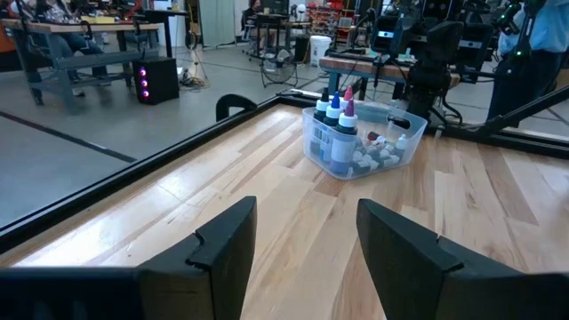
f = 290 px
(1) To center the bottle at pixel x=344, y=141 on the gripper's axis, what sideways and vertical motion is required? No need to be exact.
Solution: right: 8 cm, then down: 7 cm
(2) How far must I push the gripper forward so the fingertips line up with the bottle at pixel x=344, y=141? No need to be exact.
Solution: roughly 33 cm
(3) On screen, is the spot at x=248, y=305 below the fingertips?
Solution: yes
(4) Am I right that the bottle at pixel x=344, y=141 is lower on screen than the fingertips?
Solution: no
